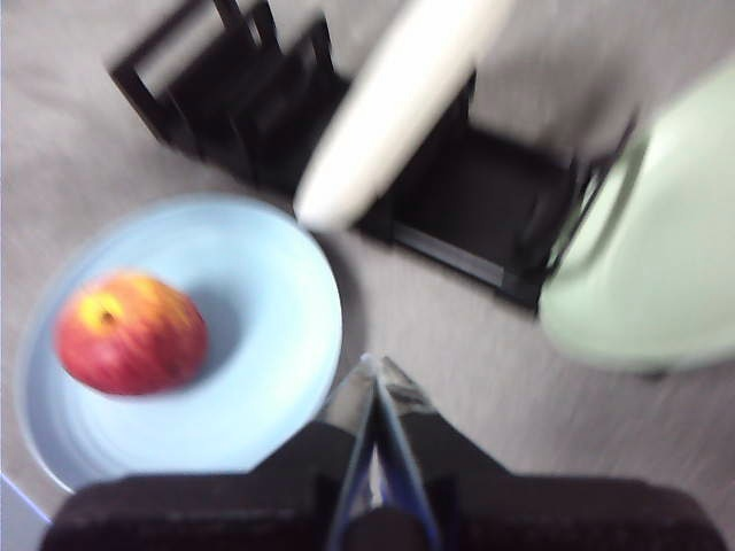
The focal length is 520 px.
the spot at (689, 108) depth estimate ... 29.8 cm
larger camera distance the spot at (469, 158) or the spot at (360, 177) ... The spot at (469, 158)
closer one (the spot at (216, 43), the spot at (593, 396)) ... The spot at (593, 396)
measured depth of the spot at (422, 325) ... 32.4 cm
